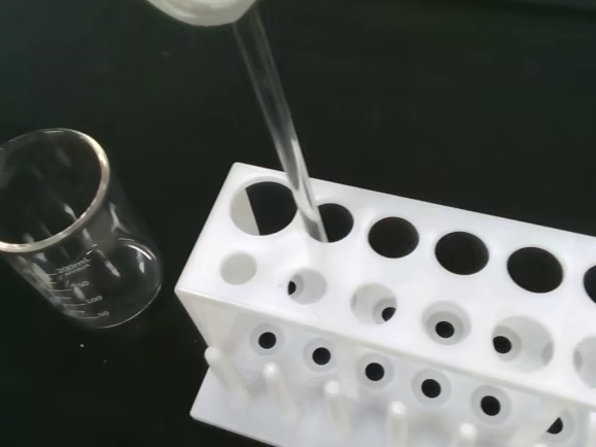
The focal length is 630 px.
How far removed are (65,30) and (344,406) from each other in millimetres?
377

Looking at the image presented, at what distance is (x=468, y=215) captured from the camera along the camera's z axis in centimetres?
26.3

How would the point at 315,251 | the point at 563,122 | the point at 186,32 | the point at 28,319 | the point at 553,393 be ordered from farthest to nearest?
the point at 186,32, the point at 563,122, the point at 28,319, the point at 315,251, the point at 553,393

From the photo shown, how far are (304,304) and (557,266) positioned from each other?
10.3 cm

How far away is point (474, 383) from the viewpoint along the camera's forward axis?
30.8 cm

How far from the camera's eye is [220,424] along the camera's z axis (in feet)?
1.028

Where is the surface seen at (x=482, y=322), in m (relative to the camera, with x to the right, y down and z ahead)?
(0.069, 0.038, 0.239)

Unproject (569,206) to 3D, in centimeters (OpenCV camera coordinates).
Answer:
(15.4, -1.0, 36.0)

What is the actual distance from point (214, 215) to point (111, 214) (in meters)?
0.052

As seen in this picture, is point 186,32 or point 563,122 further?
point 186,32

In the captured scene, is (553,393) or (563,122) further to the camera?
(563,122)

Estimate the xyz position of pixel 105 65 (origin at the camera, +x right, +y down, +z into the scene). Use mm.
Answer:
(-142, -117, 464)

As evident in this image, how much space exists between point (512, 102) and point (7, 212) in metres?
0.304

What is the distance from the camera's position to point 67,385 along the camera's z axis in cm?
33.7

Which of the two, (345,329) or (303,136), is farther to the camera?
(303,136)

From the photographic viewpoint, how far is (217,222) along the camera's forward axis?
0.908 ft

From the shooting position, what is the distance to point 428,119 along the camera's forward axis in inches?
15.93

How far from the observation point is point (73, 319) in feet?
1.130

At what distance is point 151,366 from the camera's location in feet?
1.106

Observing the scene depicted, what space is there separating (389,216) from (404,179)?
11.9cm

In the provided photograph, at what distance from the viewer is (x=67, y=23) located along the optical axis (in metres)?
0.494

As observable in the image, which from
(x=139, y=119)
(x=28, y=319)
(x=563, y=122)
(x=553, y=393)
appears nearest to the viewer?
(x=553, y=393)

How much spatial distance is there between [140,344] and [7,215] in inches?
3.78
